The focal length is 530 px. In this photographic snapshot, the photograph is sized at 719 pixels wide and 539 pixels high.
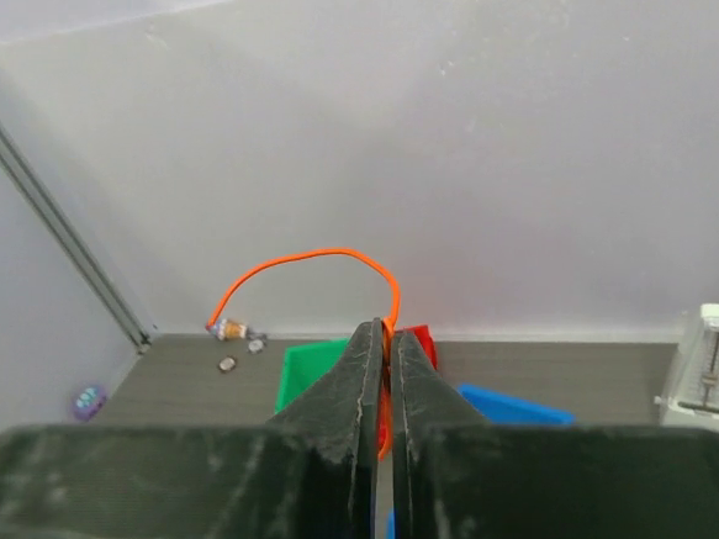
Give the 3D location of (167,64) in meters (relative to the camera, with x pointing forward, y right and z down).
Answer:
(0.764, -0.266, -0.285)

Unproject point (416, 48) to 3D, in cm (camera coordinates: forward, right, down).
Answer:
(65.6, 7.1, -27.2)

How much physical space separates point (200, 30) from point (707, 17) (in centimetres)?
60.8

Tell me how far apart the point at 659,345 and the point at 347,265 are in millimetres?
517

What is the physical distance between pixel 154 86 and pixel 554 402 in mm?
746

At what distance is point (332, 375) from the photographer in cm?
10.4

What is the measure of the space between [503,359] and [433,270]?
0.612 ft

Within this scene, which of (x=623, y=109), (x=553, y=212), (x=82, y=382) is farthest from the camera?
(x=82, y=382)

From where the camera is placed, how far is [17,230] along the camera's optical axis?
3.118ft

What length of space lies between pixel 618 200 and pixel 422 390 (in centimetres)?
70.8

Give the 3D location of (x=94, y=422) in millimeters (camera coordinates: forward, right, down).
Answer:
(999, -482, 280)

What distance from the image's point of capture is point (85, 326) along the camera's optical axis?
1.075 meters

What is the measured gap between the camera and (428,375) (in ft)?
0.340

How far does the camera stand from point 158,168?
88.5 centimetres

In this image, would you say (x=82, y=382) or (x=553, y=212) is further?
(x=82, y=382)

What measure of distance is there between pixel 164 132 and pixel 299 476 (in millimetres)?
879

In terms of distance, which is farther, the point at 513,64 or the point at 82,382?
the point at 82,382

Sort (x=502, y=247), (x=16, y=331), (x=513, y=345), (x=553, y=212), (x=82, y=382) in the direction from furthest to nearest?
1. (x=82, y=382)
2. (x=16, y=331)
3. (x=513, y=345)
4. (x=502, y=247)
5. (x=553, y=212)

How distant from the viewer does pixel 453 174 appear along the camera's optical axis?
750 millimetres

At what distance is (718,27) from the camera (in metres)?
0.550

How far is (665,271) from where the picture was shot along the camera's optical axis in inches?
29.61

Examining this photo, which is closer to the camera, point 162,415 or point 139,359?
point 162,415

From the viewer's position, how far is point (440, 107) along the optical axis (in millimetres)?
695
